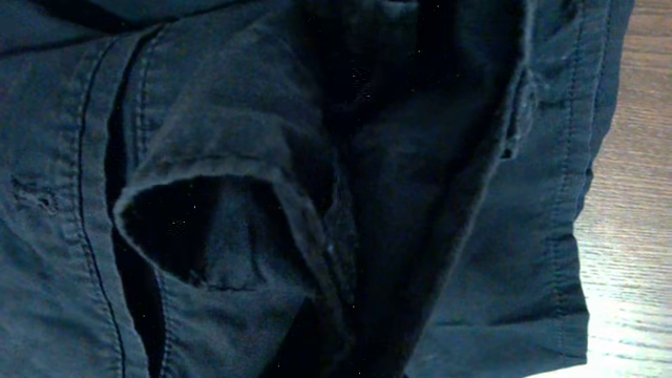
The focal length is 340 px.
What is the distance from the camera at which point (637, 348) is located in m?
0.21

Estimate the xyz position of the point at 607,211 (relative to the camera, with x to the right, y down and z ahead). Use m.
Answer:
(0.148, 0.012, 0.185)

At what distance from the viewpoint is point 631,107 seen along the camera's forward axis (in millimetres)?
171

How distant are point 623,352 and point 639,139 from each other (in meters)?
0.13

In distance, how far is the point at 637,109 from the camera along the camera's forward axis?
0.17 meters

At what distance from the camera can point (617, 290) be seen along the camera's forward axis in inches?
7.75

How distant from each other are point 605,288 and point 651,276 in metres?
0.03

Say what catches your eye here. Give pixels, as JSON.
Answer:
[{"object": "clothes", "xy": [242, 125]}]

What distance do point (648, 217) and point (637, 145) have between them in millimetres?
43

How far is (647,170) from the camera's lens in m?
0.18

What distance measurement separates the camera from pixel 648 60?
0.17 metres

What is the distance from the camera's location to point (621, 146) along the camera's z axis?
175mm

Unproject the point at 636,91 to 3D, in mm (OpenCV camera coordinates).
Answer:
(150, -49, 169)

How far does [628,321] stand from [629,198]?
78 millimetres

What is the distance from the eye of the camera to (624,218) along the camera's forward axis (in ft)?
0.61
